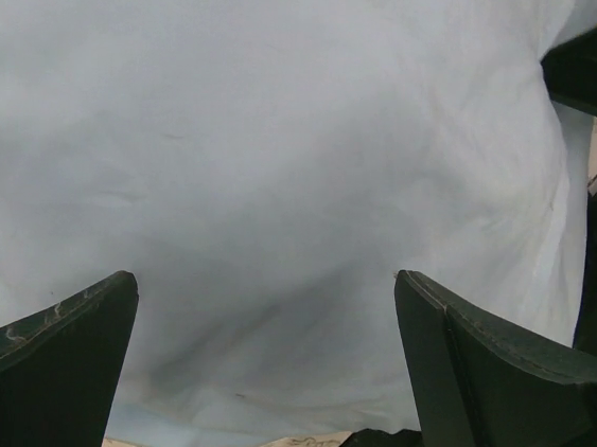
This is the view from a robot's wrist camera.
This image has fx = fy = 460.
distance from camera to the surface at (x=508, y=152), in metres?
0.181 m
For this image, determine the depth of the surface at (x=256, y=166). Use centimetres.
14.8 cm
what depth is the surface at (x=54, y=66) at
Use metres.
0.134 m
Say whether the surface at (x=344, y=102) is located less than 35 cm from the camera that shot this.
Yes
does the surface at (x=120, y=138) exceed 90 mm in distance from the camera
Yes
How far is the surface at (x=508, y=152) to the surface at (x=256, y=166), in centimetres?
10.2 cm
